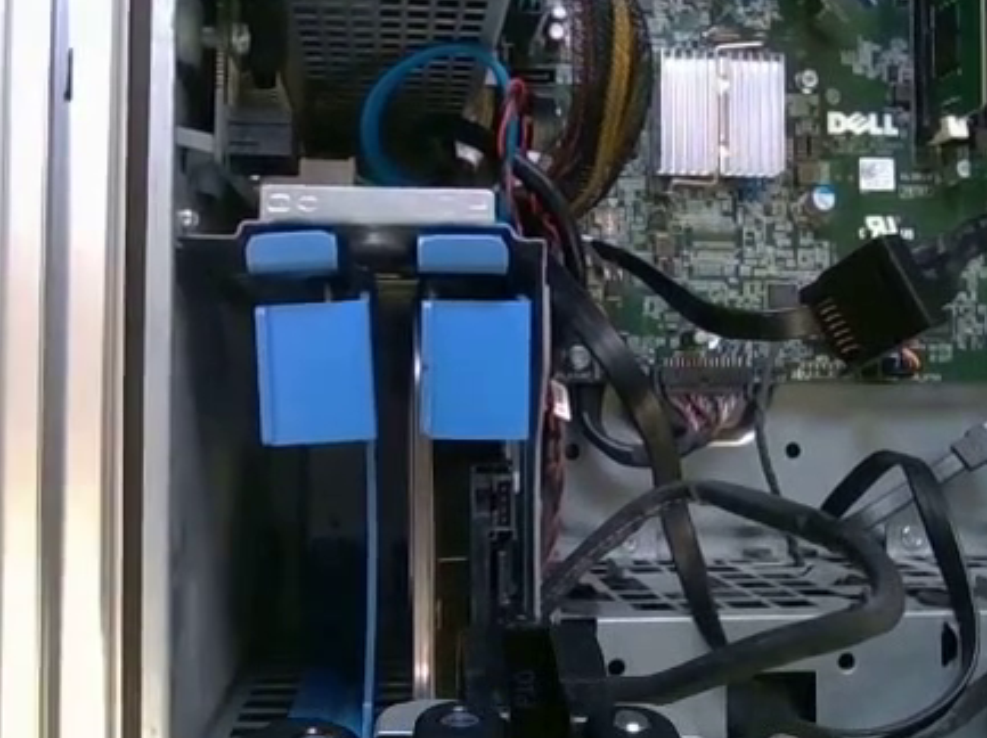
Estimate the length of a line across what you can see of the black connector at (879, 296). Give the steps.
Actual size ≈ 1.4 cm
Opposite edges: (853, 253), (906, 341)
Apparent size = √((906 − 853)² + (341 − 253)²) = 103 px
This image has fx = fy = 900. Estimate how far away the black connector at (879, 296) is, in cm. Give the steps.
Distance from the camera = focal length × actual size / apparent size = 900 × 1.4 / 103 = 12.2 cm
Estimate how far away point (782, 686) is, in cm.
22.9
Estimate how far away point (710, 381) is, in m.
0.305
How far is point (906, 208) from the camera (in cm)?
31.7
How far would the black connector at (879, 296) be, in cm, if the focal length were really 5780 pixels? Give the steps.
Distance from the camera = focal length × actual size / apparent size = 5780 × 1.4 / 103 = 78.6 cm
